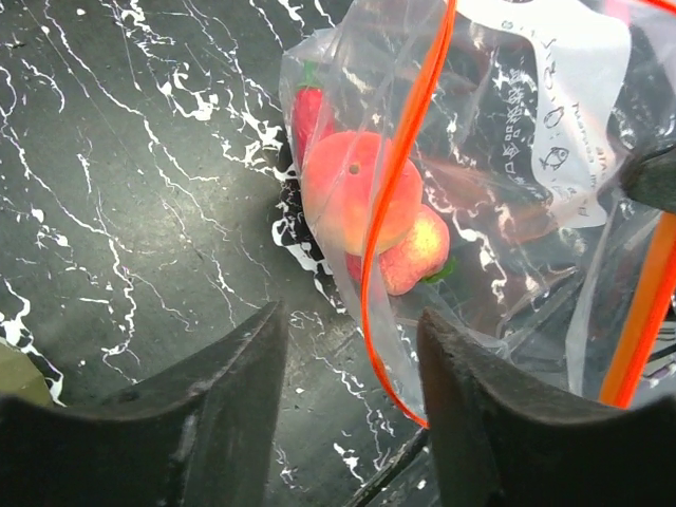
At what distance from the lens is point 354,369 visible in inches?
14.56

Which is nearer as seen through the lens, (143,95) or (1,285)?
(1,285)

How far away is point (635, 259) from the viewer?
0.153 meters

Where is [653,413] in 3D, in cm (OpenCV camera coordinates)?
(2.4, 1.2, 3.3)

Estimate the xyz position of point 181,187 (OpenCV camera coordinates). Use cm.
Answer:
(-11.4, -4.8, 33.7)

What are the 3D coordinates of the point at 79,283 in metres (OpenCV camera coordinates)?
(-0.171, 0.020, 0.308)

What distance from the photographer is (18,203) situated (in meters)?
0.300

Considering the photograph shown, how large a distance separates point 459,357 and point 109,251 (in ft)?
0.939

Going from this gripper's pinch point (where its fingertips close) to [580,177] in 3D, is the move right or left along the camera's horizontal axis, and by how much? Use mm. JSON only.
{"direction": "right", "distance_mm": 77}

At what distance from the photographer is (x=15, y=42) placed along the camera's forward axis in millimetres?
309

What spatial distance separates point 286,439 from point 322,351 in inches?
2.81

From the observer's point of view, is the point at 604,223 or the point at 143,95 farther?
the point at 143,95

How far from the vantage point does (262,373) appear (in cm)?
11.3

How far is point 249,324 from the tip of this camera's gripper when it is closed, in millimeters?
37

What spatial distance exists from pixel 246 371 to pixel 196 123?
0.289 m

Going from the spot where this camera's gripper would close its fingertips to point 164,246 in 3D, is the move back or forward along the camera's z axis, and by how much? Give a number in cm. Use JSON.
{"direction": "forward", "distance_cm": 18.0}

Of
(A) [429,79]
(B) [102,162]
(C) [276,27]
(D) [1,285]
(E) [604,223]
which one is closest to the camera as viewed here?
(A) [429,79]

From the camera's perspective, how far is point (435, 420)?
0.106 metres

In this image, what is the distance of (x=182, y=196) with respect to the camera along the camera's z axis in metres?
0.336

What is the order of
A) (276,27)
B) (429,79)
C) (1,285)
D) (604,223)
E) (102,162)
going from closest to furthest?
(429,79)
(604,223)
(1,285)
(102,162)
(276,27)

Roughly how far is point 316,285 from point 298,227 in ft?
0.158

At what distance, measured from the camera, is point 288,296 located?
0.357 metres

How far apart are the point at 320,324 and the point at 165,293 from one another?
0.118 m

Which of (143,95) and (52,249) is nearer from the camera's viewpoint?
(52,249)

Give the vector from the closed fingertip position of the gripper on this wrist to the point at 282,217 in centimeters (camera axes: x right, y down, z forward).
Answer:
(-4.7, -4.9, 21.2)

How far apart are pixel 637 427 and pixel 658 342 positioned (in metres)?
0.511

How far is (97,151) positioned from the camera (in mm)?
319
